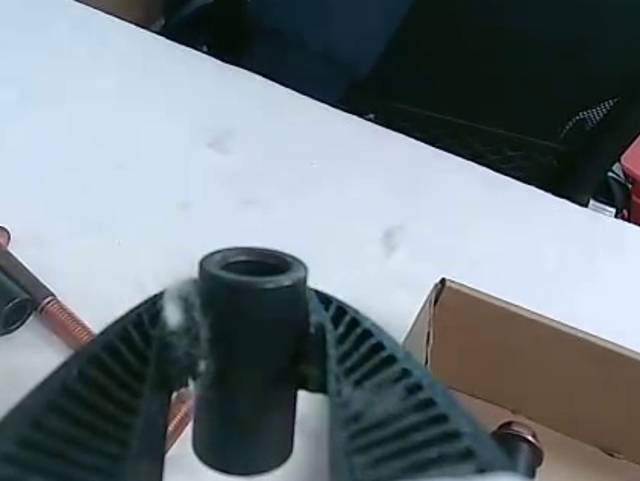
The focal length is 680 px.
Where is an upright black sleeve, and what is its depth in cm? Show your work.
Pixel: (250, 357)
Edge pixels: (202, 360), (310, 363)
Size in the image = sqrt((310 - 202)**2 + (363 - 360)**2) = 108 px
True size ~ 1.9 cm
Depth = focal length * true size / size in the image = 680 * 1.9 / 108 = 12.0 cm
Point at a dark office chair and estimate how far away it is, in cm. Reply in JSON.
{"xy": [460, 2], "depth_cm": 56.2}
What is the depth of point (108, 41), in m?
0.461
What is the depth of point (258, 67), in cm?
53.0
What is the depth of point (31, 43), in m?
0.432
